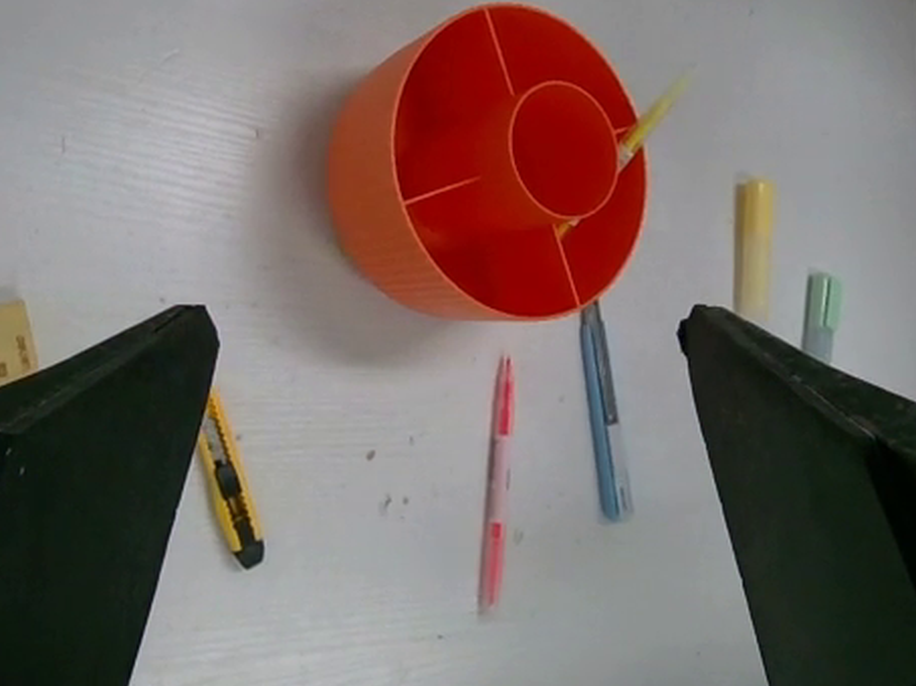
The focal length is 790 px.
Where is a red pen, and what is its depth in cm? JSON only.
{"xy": [503, 406], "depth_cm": 45.4}
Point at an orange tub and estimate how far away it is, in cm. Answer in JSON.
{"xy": [477, 142], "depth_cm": 34.9}
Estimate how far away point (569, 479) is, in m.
0.479
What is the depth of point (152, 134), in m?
0.364
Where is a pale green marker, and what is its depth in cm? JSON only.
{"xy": [822, 285], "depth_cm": 63.6}
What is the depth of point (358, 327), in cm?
41.2
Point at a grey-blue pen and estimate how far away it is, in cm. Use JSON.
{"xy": [606, 430], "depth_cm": 48.9}
